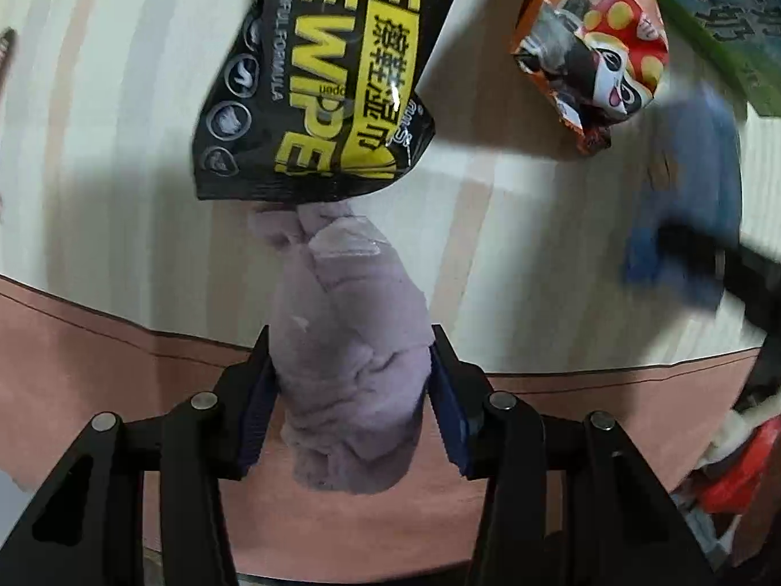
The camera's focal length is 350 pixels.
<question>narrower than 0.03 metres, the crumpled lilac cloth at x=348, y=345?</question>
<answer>no</answer>
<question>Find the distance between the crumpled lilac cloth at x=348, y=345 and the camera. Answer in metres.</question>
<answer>Maybe 0.08 metres.</answer>
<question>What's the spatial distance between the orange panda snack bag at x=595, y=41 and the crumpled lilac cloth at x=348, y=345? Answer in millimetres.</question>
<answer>roughly 103 millimetres</answer>
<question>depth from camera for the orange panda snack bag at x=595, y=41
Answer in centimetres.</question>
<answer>Close to 7 centimetres.</answer>
